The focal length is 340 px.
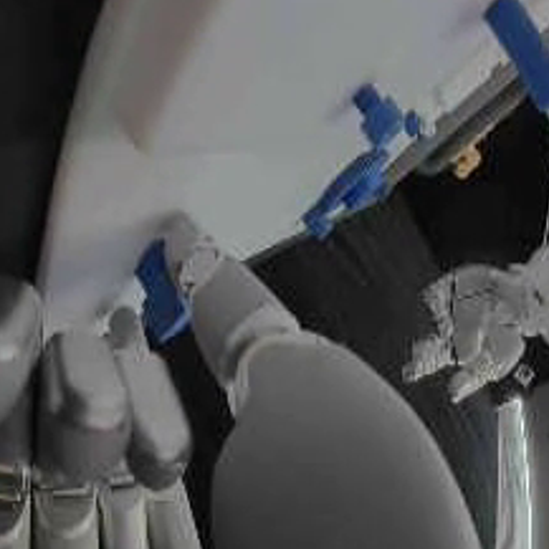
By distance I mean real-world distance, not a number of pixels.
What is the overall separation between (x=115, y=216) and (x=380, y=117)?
0.080 m

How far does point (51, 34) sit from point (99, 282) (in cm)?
8.0

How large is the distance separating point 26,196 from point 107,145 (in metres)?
0.021

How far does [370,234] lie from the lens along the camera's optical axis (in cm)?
169.3

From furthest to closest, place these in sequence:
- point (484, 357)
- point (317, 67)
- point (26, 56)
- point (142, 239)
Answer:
point (484, 357)
point (142, 239)
point (317, 67)
point (26, 56)

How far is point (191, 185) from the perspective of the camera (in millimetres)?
110

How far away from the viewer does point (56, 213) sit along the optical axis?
0.070 m

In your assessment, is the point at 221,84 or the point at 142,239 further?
the point at 142,239

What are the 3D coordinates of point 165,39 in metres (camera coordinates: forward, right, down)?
(0.047, -0.014, -0.029)

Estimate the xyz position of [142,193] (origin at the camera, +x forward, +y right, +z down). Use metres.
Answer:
(0.092, -0.036, -0.019)

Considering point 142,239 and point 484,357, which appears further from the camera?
point 484,357

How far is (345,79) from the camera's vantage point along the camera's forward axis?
0.091 metres

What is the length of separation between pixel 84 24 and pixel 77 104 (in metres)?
0.013

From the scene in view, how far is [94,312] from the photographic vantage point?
0.129 meters

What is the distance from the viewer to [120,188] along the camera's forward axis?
3.22 inches

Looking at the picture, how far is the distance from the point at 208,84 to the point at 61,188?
3.8cm

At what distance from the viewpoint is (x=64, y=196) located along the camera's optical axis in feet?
0.221

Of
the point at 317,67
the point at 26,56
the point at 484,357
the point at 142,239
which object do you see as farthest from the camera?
the point at 484,357

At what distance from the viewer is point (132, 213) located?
0.096m

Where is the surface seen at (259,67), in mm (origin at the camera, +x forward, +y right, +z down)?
(60, -2, -30)

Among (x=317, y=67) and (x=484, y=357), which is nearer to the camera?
(x=317, y=67)

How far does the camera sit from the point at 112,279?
0.391ft
